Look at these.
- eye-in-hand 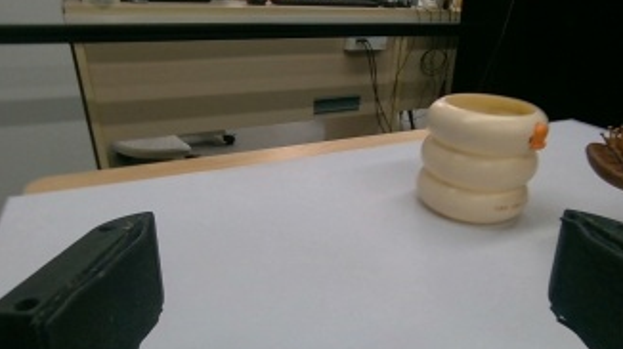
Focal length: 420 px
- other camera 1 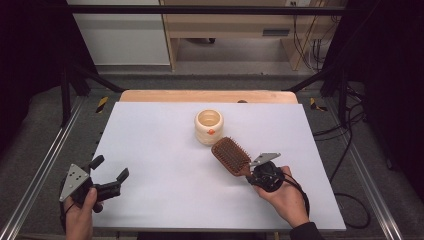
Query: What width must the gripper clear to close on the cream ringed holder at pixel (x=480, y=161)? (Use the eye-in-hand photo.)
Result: 98 mm
